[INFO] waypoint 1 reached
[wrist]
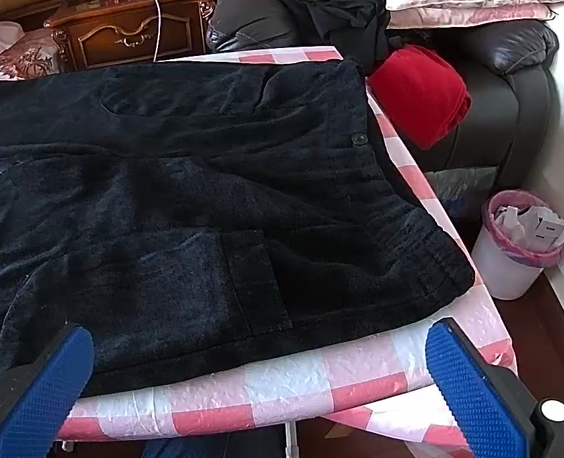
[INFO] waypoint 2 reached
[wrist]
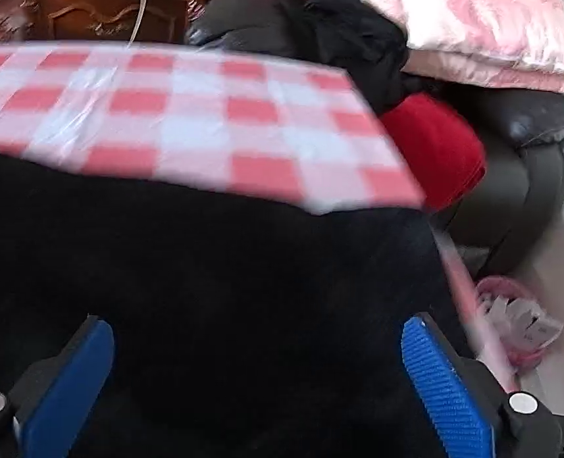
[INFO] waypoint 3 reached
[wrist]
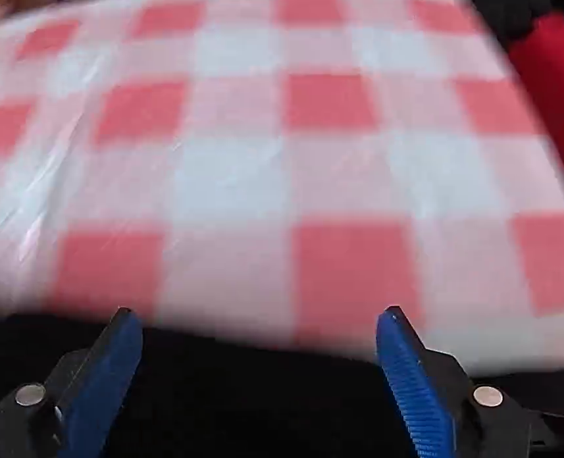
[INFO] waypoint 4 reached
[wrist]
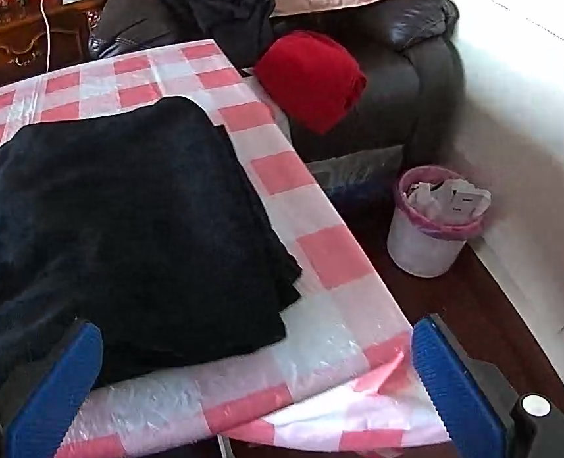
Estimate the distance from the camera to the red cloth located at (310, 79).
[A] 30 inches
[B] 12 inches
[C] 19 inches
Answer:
A
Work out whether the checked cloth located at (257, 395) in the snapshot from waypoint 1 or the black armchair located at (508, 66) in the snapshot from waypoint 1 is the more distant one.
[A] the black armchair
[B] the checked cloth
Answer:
A
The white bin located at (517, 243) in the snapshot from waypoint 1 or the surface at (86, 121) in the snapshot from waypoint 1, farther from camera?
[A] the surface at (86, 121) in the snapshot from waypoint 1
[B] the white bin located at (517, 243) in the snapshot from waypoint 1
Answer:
B
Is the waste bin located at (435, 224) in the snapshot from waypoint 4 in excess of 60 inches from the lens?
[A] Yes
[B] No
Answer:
B
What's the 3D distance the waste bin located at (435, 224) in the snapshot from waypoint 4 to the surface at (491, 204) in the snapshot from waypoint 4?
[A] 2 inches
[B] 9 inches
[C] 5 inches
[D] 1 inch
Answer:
B
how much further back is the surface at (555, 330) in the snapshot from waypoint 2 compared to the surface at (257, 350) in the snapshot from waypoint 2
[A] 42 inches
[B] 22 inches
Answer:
B
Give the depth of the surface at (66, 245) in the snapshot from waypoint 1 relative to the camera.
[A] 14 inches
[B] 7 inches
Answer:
A
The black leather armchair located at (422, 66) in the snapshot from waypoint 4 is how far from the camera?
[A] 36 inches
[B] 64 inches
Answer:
A
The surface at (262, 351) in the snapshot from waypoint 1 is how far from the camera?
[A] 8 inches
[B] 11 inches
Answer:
B
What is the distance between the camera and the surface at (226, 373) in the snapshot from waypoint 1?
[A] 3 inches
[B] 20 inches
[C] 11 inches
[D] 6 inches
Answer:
C
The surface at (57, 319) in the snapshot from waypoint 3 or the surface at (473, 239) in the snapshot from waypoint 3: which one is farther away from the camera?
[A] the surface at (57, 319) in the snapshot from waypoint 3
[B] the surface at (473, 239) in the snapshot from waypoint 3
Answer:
B
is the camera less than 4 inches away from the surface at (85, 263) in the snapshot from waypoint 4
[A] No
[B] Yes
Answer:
A
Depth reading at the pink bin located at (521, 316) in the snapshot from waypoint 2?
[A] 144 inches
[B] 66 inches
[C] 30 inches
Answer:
C
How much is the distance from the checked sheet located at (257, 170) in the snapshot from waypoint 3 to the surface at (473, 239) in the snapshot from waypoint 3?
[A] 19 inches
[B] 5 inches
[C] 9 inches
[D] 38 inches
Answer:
B
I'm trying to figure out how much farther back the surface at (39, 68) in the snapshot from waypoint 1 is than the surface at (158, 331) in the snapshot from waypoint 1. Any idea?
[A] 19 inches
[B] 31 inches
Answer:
B
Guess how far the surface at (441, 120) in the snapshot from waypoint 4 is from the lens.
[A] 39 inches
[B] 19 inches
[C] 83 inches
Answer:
A
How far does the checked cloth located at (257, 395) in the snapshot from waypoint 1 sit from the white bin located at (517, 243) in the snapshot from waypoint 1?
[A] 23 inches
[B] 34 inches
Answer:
B
